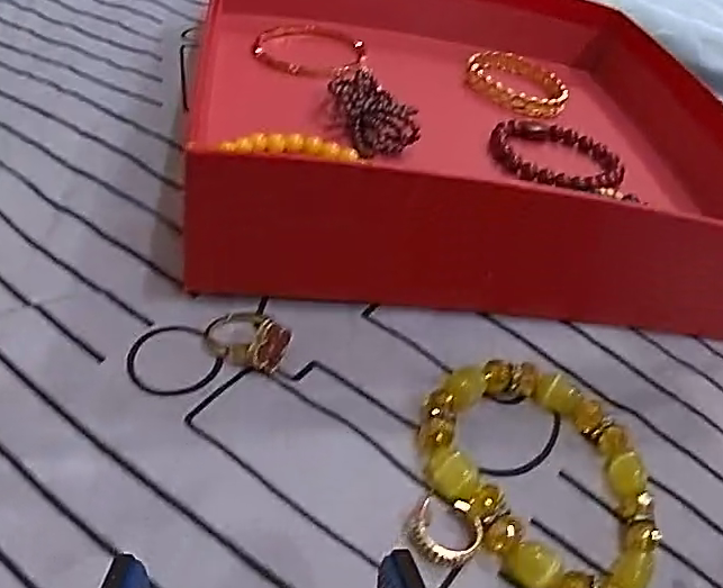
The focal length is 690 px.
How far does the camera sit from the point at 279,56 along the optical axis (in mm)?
329

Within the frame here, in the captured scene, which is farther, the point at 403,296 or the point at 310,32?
the point at 310,32

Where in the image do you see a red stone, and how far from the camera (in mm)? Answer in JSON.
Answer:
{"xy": [263, 345], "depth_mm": 185}

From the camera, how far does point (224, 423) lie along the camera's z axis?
16.8 centimetres

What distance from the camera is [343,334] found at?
199 millimetres

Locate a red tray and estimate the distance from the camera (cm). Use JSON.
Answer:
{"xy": [482, 271], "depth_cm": 20.2}

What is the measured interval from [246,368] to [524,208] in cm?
8.7

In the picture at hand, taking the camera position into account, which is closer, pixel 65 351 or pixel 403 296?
pixel 65 351

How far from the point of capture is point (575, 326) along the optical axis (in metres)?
0.222

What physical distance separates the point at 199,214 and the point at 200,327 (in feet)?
0.108

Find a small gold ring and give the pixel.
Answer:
[442,534]

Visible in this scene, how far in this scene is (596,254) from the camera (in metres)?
0.201

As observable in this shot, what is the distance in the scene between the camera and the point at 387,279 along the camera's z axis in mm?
200

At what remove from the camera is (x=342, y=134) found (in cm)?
28.3

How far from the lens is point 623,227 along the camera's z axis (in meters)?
0.193

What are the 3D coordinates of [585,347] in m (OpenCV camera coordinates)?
(0.073, 0.016, 0.217)

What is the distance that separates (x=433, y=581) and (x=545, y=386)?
7.1cm

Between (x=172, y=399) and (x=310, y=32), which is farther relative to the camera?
(x=310, y=32)

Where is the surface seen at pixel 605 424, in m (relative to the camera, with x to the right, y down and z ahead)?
(0.071, 0.035, 0.189)

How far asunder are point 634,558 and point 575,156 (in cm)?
20.6

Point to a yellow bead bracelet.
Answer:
(617,468)
